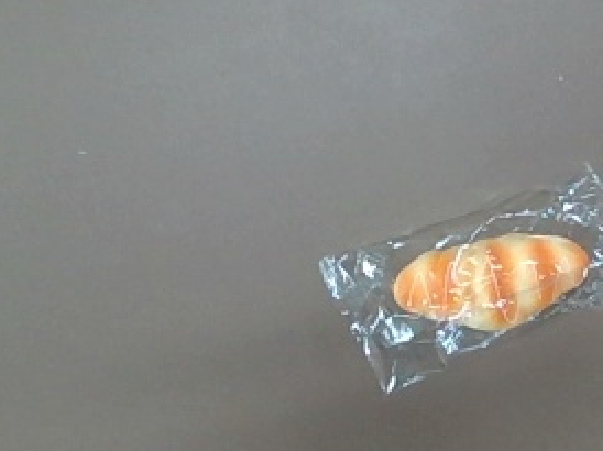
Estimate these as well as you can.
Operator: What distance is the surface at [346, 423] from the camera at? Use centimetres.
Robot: approximately 60.9 centimetres
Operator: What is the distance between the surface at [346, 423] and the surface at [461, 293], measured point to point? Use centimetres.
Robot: approximately 12.9 centimetres
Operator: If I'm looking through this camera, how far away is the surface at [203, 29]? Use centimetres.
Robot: approximately 59.1 centimetres
